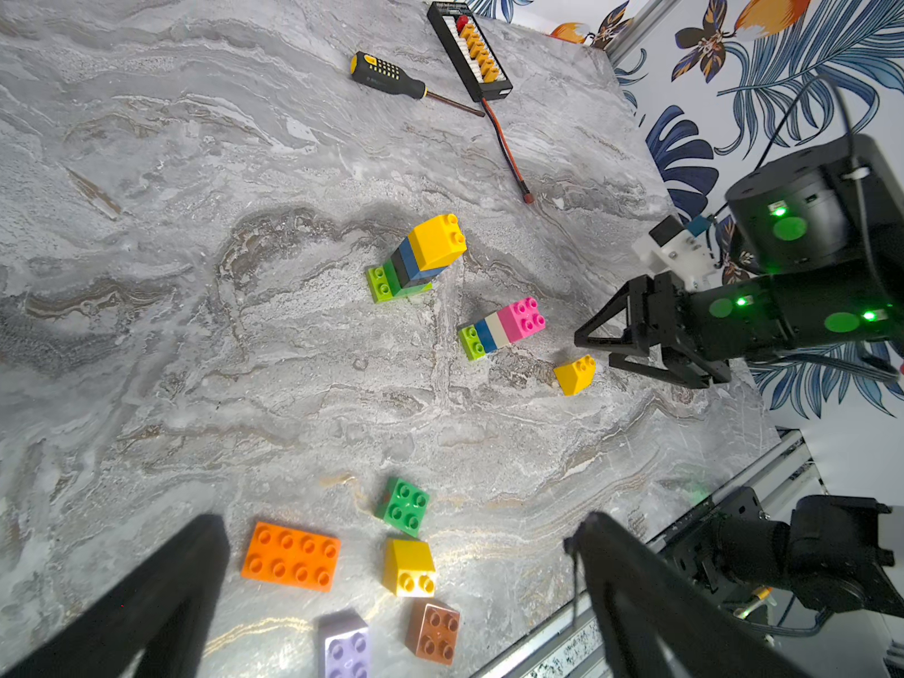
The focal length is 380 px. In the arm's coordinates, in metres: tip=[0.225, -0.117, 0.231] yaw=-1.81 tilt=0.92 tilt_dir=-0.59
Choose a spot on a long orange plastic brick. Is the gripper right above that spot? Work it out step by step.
Long orange plastic brick: at (290, 556)
Where the gripper would land: (281, 499)
Offset right in the image: about 0.009 m
Offset up in the image: about -0.034 m
Image right, in the arm's axes = (cos(yaw), sin(yaw)) = (cos(-1.81), sin(-1.81)) = (-0.237, -0.972)
Image up, in the arm's axes = (-sin(yaw), cos(yaw)) = (0.972, -0.237)
Move = offset right * image right + offset up * image up = 0.009 * (-0.237, -0.972) + (-0.034) * (0.972, -0.237) = (-0.035, -0.001) m
Goal = tip + move = (0.225, -0.117) + (-0.035, -0.001) = (0.190, -0.118) m
Distance to move = sqrt((-0.035)^2 + (-0.001)^2) = 0.035 m
Lined up (within 0.02 m)? 0.035 >= 0.02, so no
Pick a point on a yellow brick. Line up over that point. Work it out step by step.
Yellow brick: at (437, 238)
Where the gripper would land: (281, 499)
Offset right in the image: about 0.087 m
Offset up in the image: about 0.180 m
Image right, in the arm's axes = (cos(yaw), sin(yaw)) = (cos(-1.81), sin(-1.81)) = (-0.237, -0.972)
Image up, in the arm's axes = (-sin(yaw), cos(yaw)) = (0.972, -0.237)
Move = offset right * image right + offset up * image up = 0.087 * (-0.237, -0.972) + 0.180 * (0.972, -0.237) = (0.154, -0.127) m
Goal = tip + move = (0.225, -0.117) + (0.154, -0.127) = (0.379, -0.244) m
Distance to move = sqrt(0.154^2 + (-0.127)^2) = 0.200 m
Lined up before moving (within 0.02 m)? 0.200 >= 0.02, so no
